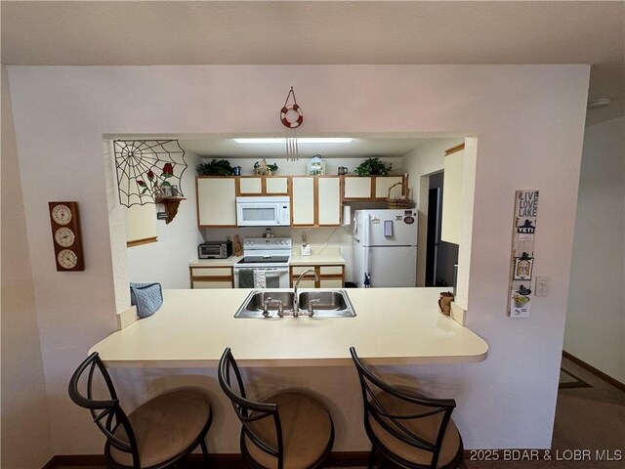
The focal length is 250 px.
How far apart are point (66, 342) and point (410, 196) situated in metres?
3.51

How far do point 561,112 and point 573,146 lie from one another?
186 millimetres

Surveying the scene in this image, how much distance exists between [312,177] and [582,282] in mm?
3044

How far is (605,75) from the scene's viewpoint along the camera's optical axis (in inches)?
54.0

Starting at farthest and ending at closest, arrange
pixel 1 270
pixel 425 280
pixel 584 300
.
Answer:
pixel 425 280 > pixel 584 300 > pixel 1 270

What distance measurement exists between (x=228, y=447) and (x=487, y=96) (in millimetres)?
2486

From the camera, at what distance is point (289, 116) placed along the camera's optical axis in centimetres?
129

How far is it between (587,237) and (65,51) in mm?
3968

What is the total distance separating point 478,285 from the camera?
1.41 meters

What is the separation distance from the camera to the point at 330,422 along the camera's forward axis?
1189 mm

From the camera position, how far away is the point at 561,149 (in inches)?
51.6

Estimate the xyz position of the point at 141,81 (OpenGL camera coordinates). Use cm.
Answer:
(-87, 78, -127)

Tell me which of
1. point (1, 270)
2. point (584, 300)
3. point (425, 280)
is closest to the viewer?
point (1, 270)

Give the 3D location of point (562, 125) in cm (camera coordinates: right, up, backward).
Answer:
(130, 57, -130)

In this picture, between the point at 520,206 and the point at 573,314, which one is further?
the point at 573,314

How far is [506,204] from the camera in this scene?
1.35 metres

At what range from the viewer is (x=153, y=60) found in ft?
4.00

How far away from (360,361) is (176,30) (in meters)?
1.59

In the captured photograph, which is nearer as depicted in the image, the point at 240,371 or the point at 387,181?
the point at 240,371

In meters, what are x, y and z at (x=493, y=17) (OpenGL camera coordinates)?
(0.67, 0.81, -0.92)

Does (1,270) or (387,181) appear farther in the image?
(387,181)

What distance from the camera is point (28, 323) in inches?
53.1

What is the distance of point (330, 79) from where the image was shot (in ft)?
4.22
